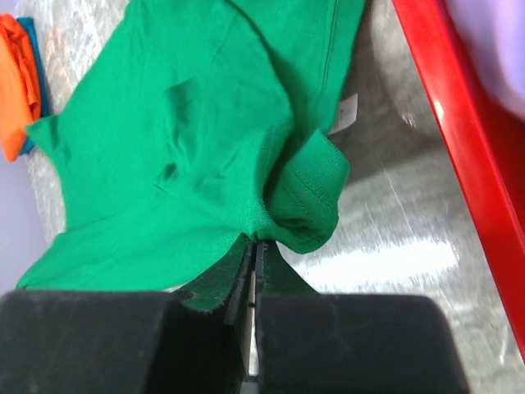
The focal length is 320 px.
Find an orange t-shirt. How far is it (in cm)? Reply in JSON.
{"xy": [20, 104], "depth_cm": 56.1}
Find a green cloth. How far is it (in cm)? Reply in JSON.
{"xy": [189, 144], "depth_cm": 31.4}
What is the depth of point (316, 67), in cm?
22.9
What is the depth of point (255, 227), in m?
0.140
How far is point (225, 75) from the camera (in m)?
0.281
